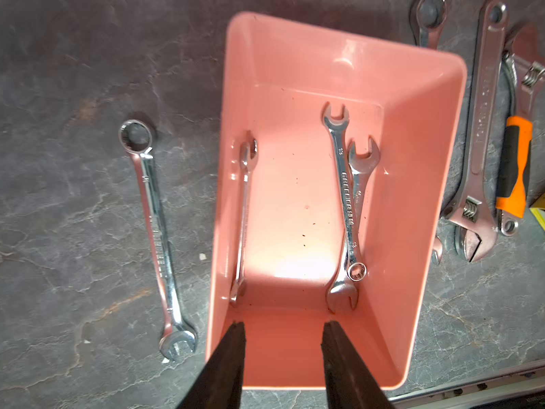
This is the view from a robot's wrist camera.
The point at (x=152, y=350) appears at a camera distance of 25.3 cm.
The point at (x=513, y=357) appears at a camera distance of 28.5 cm.
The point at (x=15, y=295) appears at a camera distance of 23.6 cm.
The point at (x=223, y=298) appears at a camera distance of 18.9 cm.
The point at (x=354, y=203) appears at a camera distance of 23.2 cm.
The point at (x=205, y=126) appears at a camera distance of 22.1 cm.
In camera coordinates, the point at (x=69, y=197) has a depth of 22.5 cm.
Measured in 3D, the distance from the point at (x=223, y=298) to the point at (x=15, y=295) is 21.5 cm.
